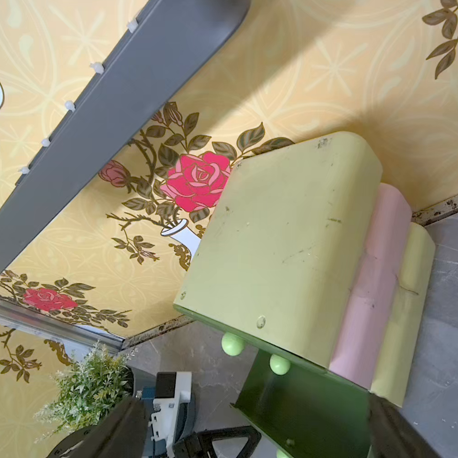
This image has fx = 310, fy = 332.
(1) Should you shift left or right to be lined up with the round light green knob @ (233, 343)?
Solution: left
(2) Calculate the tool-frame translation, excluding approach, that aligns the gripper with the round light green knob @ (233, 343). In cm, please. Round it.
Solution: 2 to the left, then 13 down
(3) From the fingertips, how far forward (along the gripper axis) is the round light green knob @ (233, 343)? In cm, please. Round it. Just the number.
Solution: 17
